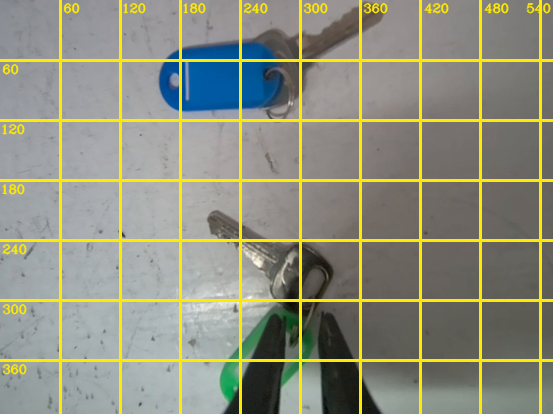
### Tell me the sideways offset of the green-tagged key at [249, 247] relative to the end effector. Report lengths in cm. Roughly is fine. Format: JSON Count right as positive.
{"right_cm": -2}

